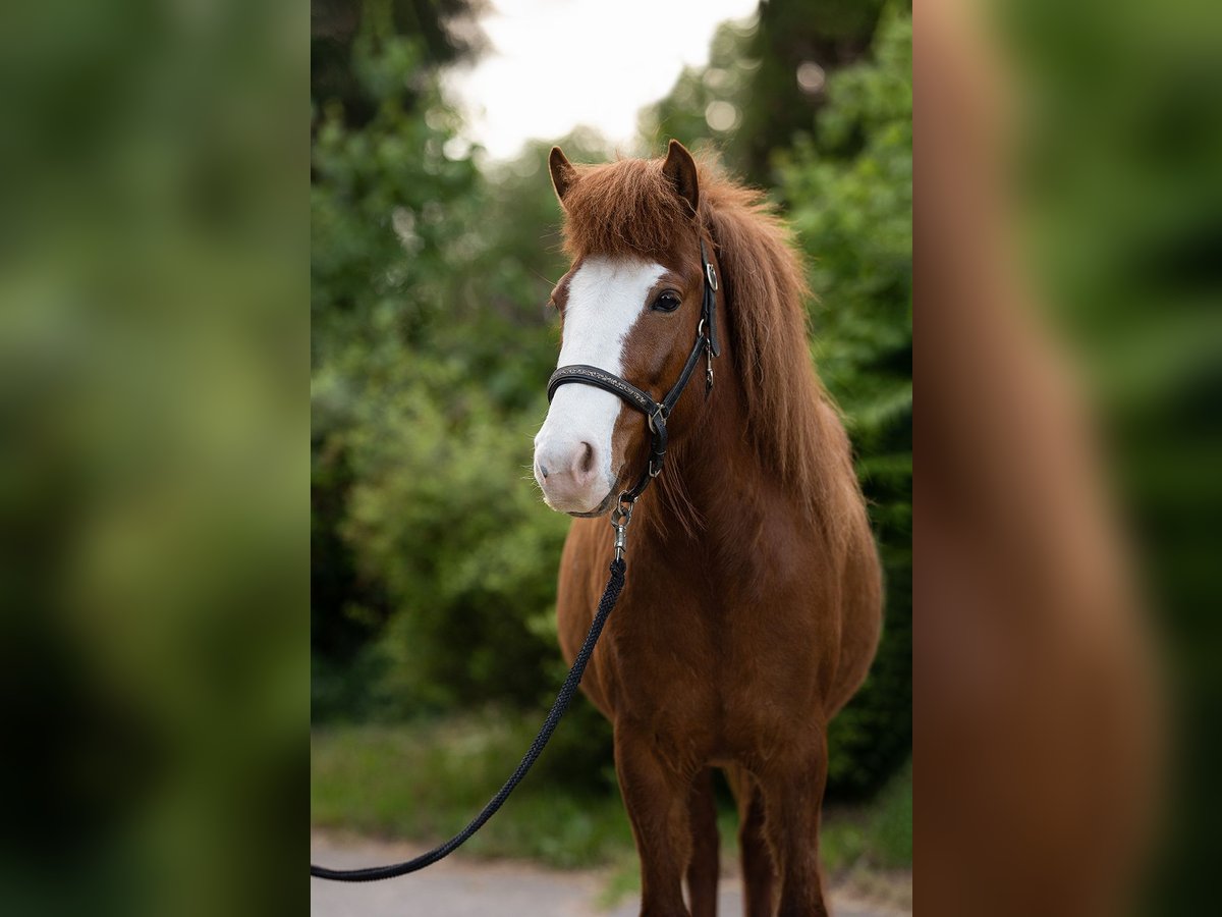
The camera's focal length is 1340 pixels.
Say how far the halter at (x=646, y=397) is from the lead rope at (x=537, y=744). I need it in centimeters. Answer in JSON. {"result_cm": 52.1}
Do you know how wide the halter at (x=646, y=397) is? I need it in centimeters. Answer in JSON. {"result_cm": 21.7}
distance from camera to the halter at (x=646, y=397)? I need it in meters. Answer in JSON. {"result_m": 1.939}
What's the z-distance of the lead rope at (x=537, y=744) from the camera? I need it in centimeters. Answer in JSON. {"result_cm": 192.2}
